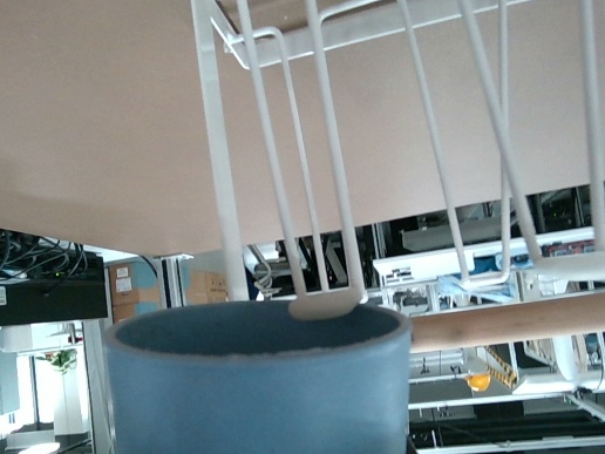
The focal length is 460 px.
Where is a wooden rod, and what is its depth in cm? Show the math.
Position in the image: (544, 319)
Endpoints: (541, 300), (545, 336)
Size in the image = √((545 - 541)² + (336 - 300)²) = 36 px
True size ≈ 1.3 cm
Distance = focal length · true size / size in the image = 460 · 1.3 / 36 = 16.6 cm
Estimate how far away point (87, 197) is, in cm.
49.1
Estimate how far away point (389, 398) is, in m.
0.095
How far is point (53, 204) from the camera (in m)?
0.499
